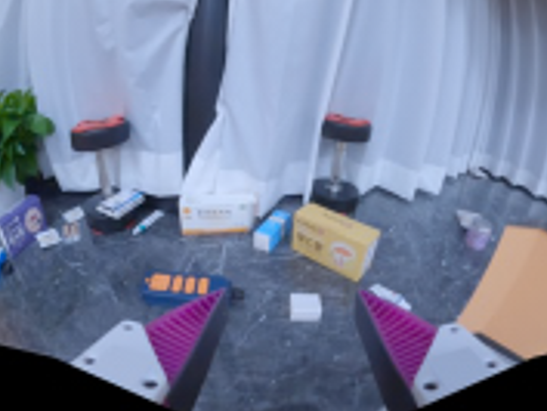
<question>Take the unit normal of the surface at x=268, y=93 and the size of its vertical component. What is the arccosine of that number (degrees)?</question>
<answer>89</answer>
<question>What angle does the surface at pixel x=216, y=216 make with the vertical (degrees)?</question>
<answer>5</answer>
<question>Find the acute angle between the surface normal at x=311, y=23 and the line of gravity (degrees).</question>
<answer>81</answer>
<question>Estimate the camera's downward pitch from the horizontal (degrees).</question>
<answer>28</answer>
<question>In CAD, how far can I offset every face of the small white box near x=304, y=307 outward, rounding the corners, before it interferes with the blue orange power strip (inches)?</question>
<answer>3.6</answer>
